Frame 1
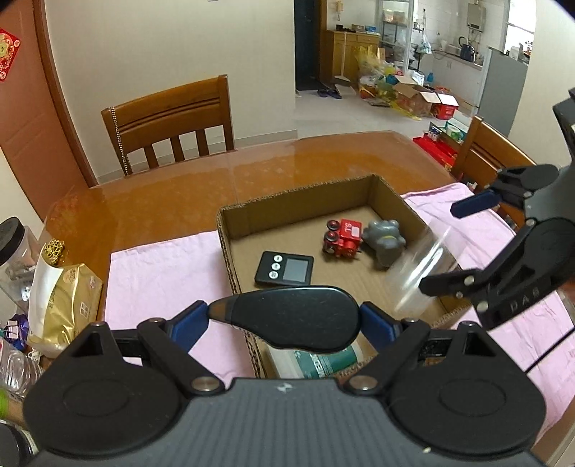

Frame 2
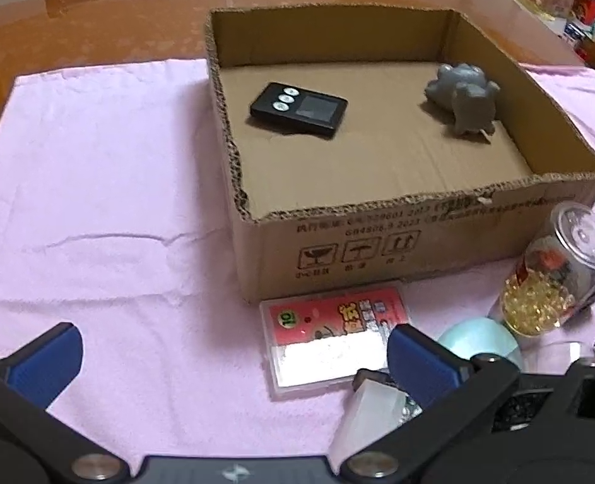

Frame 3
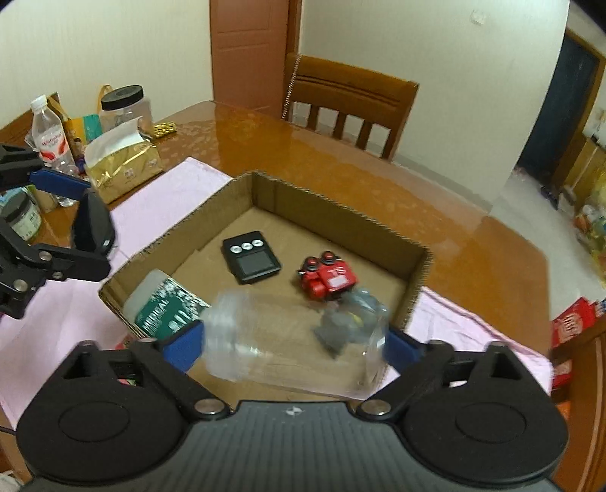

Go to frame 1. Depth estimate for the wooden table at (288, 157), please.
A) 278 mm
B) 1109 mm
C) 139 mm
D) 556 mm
D) 556 mm
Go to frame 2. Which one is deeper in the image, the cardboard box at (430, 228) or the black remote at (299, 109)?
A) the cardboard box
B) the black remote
B) the black remote
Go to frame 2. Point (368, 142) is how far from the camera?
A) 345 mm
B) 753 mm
A) 345 mm
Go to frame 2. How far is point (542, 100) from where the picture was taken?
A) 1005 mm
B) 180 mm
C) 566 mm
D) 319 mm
D) 319 mm
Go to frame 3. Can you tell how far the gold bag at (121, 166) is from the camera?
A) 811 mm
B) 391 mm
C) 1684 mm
B) 391 mm
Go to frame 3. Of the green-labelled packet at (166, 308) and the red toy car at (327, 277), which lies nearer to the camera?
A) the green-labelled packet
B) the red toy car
A) the green-labelled packet
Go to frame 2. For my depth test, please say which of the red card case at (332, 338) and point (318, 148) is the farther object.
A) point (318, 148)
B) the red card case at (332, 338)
A) point (318, 148)
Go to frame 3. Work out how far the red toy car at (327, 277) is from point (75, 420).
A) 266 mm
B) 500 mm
A) 266 mm
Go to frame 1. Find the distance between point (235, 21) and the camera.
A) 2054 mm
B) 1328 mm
B) 1328 mm
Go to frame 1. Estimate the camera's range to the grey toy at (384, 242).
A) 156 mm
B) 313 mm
B) 313 mm
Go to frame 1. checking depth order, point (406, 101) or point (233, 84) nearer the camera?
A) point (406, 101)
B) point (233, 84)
B) point (233, 84)
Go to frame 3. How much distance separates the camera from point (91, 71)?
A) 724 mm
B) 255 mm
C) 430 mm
A) 724 mm
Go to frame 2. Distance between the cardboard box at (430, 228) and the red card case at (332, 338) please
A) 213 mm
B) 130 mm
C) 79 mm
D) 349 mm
C) 79 mm
